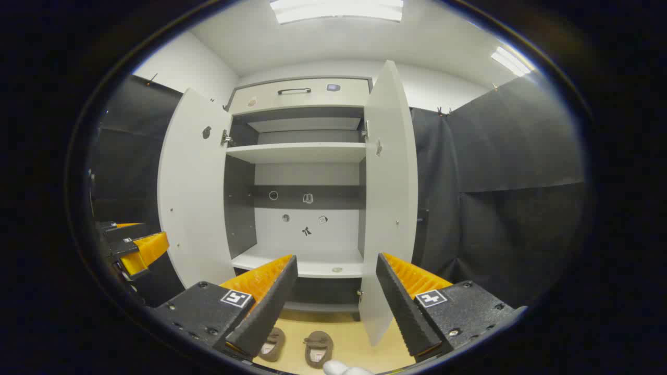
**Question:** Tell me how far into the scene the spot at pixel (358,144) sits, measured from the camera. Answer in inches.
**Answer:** approximately 18.8 inches

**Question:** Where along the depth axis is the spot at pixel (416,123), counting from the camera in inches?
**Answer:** approximately 40.6 inches

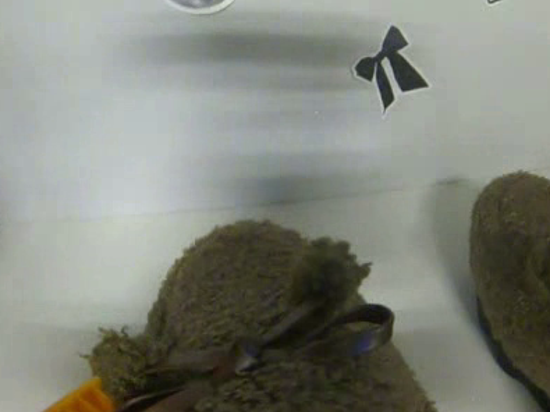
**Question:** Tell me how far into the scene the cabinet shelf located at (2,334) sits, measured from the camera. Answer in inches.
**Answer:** approximately 7.7 inches

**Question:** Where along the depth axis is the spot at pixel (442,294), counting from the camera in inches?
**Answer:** approximately 8.5 inches

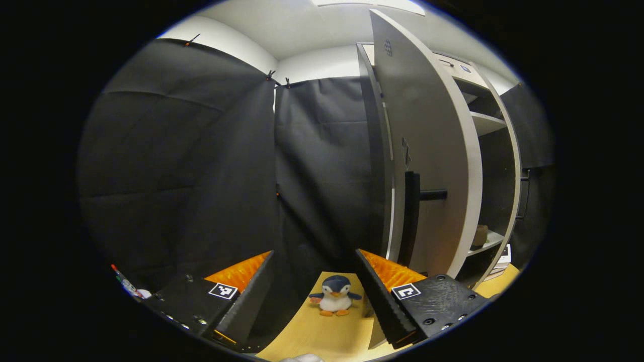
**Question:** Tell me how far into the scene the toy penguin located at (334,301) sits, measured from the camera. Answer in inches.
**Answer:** approximately 16.4 inches

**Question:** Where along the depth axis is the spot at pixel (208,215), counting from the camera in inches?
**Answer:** approximately 19.5 inches

